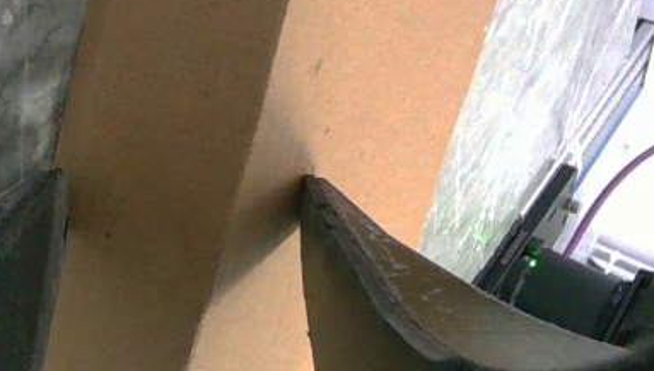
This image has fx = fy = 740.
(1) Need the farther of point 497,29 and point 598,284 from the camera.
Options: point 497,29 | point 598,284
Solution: point 598,284
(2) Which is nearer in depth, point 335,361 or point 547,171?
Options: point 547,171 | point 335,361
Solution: point 335,361
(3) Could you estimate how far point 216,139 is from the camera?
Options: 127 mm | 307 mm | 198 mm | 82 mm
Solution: 127 mm
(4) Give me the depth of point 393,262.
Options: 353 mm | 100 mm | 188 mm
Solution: 100 mm
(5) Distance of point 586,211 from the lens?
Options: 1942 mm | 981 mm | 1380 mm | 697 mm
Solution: 697 mm
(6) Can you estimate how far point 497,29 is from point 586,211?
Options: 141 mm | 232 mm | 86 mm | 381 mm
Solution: 381 mm
